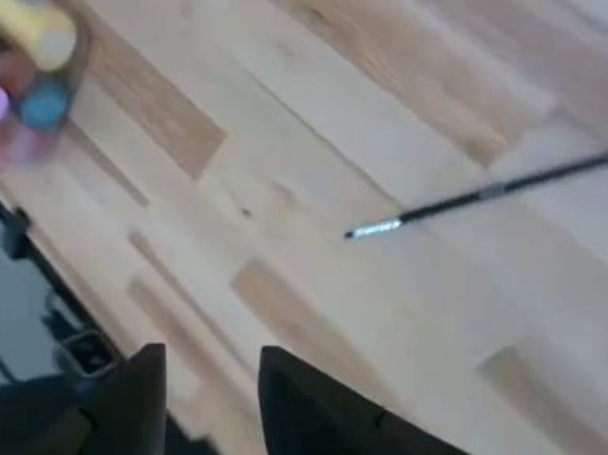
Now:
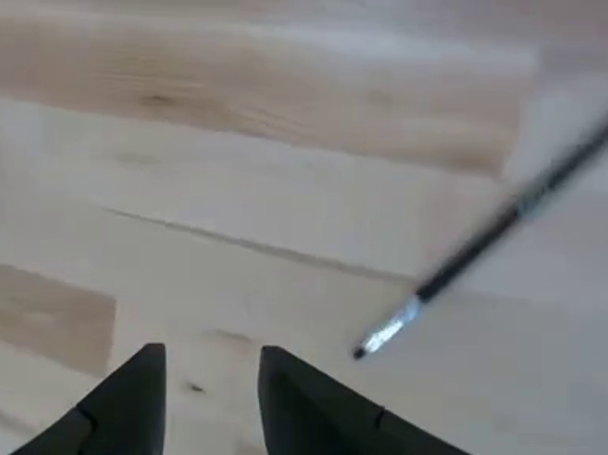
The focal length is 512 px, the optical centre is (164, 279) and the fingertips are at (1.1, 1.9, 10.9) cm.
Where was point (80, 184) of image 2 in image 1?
[240, 49]
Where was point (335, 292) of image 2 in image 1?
[355, 193]
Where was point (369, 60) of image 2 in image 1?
[458, 56]
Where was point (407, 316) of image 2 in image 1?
[387, 226]
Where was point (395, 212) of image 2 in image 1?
[415, 161]
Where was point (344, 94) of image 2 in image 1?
[430, 71]
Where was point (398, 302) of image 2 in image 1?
[386, 215]
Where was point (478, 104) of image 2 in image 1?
[502, 117]
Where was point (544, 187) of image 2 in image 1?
[503, 188]
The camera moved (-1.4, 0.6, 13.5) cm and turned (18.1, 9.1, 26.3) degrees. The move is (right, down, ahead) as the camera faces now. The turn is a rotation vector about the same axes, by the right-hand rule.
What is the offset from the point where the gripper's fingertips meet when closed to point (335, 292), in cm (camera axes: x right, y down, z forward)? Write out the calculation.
In image 1: (355, 193)
Lens distortion: small
Corrected for the turn = (355, 193) rotated by (-18.1, -9.1, -26.3) degrees = (247, 298)
Disparity in x = 247 − 335 = -88 px
Pixels from centre = 247 − 164 = 83 px
Depth = (focal length × move right − pixels from centre × move ahead) ÷ disparity = (512 × (-1.4) − 83 × 13.5) ÷ (-88) = (-716.8 − 1120.5) ÷ (-88) = -1837.3 ÷ (-88) = 20.9 cm
Right of the camera = (x − centre x) × depth ÷ focal length = (335 − 164) × 20.9 ÷ 512 = 7.0 cm
Down from the camera = (y − centre y) × depth ÷ focal length = (292 − 279) × 20.9 ÷ 512 = 0.5 cm
Offset = (right, down, depth) − fingertips = (7.0, 0.5, 20.9) − (1.1, 1.9, 10.9) = (5.9, -1.4, 10.0) cm
Is that point where the fingertips would close? no
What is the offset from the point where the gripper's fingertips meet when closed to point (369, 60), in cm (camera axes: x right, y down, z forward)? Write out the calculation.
In image 1: (458, 56)
Lens distortion: small
Corrected for the turn = (458, 56) rotated by (-18.1, -9.1, -26.3) degrees = (263, 162)
Disparity in x = 263 − 369 = -106 px
Pixels from centre = 263 − 164 = 99 px
Depth = (focal length × move right − pixels from centre × move ahead) ÷ disparity = (512 × (-1.4) − 99 × 13.5) ÷ (-106) = (-716.8 − 1336.5) ÷ (-106) = -2053.3 ÷ (-106) = 19.4 cm
Right of the camera = (x − centre x) × depth ÷ focal length = (369 − 164) × 19.4 ÷ 512 = 7.8 cm
Down from the camera = (y − centre y) × depth ÷ focal length = (60 − 279) × 19.4 ÷ 512 = -8.3 cm
Offset = (right, down, depth) − fingertips = (7.8, -8.3, 19.4) − (1.1, 1.9, 10.9) = (6.7, -10.2, 8.5) cm
Is that point where the fingertips would close? no
